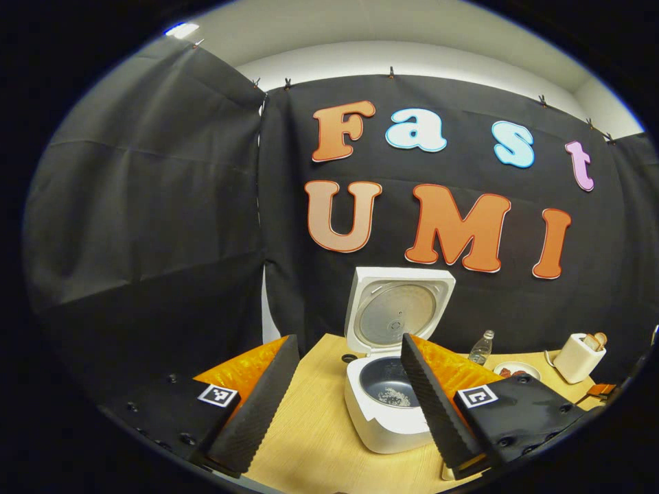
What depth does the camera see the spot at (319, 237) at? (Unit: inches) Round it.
34
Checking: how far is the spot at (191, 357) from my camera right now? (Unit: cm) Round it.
56
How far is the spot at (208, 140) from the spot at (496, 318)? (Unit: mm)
1322
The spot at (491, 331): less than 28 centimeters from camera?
no
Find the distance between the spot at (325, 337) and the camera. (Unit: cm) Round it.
85
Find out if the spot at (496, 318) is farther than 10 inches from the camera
yes
